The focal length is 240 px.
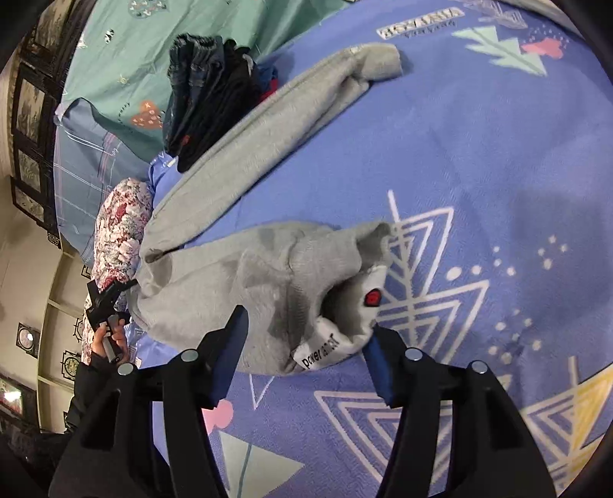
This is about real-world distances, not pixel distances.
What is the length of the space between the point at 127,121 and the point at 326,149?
817mm

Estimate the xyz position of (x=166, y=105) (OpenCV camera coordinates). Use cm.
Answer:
(-44.2, -46.6, 55.8)

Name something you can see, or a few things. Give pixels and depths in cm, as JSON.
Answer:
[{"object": "blue patterned bedspread", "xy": [479, 154], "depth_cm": 12.4}]

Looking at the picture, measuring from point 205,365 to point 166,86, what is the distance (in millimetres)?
785

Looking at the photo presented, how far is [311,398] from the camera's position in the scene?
125 millimetres

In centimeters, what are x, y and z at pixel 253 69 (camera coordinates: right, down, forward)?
(-9.4, -34.1, 34.3)

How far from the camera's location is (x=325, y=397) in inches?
4.71

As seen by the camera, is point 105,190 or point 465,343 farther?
point 105,190

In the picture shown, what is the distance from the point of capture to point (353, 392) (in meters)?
0.112

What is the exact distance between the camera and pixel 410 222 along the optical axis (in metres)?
0.145

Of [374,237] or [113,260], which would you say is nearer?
[374,237]

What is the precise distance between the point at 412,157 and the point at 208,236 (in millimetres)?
302

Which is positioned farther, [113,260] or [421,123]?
[113,260]

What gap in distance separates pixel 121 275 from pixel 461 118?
911mm

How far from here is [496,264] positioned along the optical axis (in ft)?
0.317

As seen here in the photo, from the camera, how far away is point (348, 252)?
12.3 cm

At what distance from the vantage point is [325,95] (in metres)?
0.239

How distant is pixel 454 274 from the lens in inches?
4.42
